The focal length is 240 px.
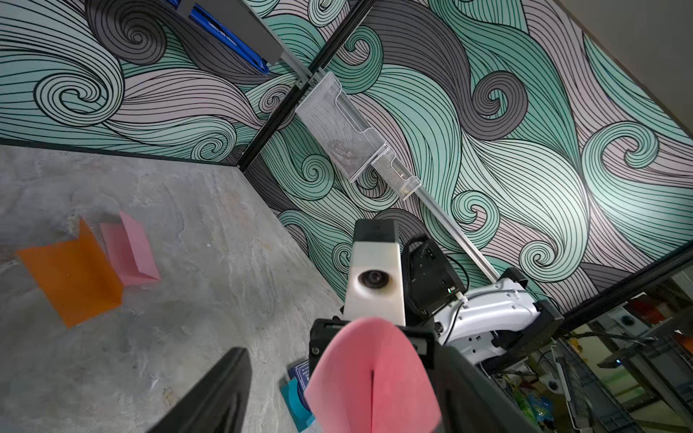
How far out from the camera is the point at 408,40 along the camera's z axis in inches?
28.34

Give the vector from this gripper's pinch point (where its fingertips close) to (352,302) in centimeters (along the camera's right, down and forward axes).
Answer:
(0.7, 0.0, 6.4)

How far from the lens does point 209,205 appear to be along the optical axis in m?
0.630

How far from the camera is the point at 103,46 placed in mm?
409

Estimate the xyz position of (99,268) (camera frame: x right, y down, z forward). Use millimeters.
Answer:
(-355, 65, 354)

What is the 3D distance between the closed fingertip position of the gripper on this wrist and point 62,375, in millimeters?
384

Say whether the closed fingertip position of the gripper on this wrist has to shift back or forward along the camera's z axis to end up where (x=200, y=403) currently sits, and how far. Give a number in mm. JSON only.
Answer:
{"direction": "back", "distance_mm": 28}

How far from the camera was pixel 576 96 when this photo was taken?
626mm

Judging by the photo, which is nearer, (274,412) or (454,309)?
(454,309)

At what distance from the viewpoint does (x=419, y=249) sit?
0.859 ft

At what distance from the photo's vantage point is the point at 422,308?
0.256 m

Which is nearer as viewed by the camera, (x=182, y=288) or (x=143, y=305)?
(x=143, y=305)

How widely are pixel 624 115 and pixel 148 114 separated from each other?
1144 mm

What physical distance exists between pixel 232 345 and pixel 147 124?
50.4 cm

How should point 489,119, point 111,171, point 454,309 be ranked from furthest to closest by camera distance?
point 489,119, point 111,171, point 454,309

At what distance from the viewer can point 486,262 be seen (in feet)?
2.366

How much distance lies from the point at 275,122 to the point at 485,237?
77.2 cm

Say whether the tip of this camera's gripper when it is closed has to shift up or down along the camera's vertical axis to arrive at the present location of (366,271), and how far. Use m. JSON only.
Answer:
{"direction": "up", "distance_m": 0.018}

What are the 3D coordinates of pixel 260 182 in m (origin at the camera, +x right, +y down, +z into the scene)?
(-0.311, -0.134, 0.920)

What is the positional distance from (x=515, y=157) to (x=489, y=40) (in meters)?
0.307

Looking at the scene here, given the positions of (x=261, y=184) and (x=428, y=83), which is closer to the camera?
(x=428, y=83)

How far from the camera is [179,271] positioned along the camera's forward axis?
458 mm

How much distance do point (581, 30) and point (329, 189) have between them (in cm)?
77.1

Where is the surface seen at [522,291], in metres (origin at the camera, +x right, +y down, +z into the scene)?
(0.278, 0.102, 0.373)

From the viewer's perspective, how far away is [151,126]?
1.878ft

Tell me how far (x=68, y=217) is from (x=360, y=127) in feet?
2.133

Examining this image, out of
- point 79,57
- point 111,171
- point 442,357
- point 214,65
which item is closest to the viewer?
point 442,357
